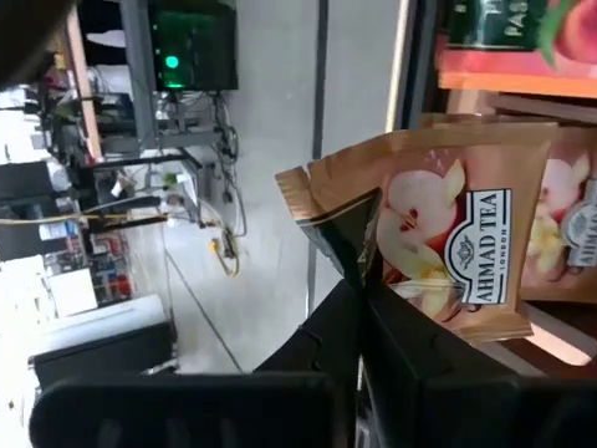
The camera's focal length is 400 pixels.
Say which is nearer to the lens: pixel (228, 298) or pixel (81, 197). Pixel (81, 197)
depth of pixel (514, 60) ~0.11 metres
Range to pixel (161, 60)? ~2.28 metres
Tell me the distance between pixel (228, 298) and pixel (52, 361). ~2.89 metres
